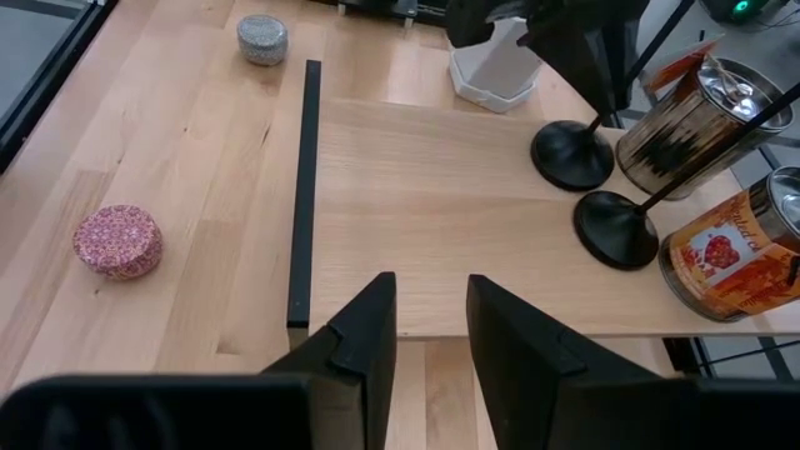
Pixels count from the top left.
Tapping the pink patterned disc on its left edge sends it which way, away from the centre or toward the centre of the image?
toward the centre
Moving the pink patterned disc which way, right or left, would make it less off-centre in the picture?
right
